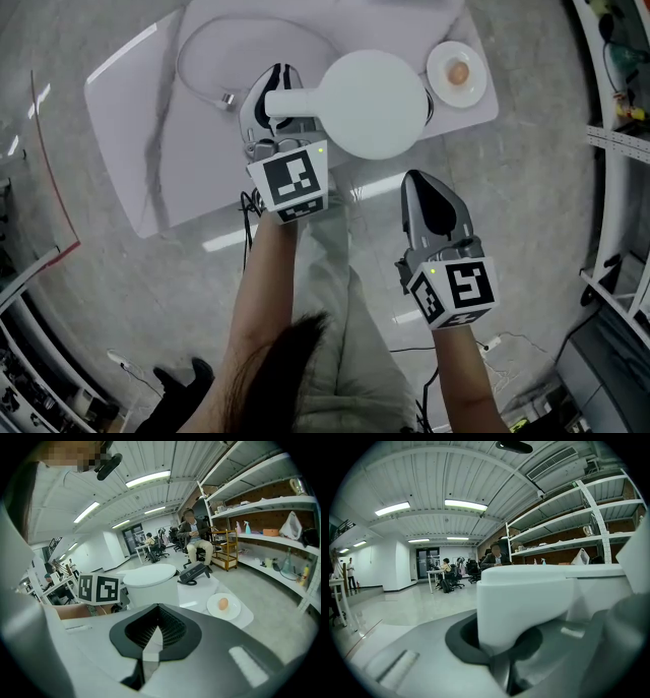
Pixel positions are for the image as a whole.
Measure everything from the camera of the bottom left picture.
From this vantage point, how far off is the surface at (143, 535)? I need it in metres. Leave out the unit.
4.85
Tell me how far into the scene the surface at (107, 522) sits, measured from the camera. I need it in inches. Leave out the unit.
142
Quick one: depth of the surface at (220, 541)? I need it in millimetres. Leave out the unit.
1288
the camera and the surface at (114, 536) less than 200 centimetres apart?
no
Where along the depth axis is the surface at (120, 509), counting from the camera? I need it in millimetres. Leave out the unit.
2930
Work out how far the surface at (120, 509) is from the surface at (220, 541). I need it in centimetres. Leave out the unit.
419
